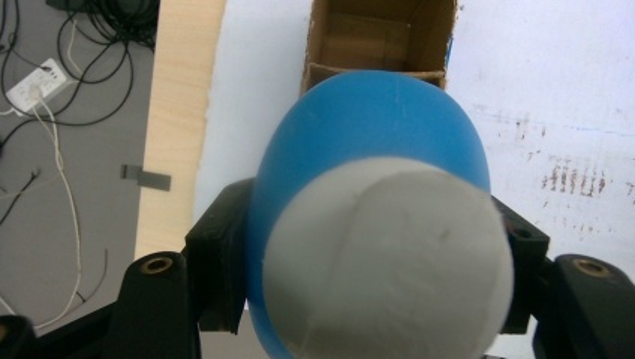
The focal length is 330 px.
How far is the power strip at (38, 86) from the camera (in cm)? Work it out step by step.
Physical size ≈ 20.3 cm
Edges: (14, 106), (60, 70)
Apparent size = √((60 - 14)² + (106 - 70)²) = 58 px
Distance = focal length × physical size / apparent size = 330 × 20.3 / 58 = 115.5 cm
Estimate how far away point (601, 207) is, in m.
0.388
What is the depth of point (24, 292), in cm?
115.3
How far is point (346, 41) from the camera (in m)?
0.379
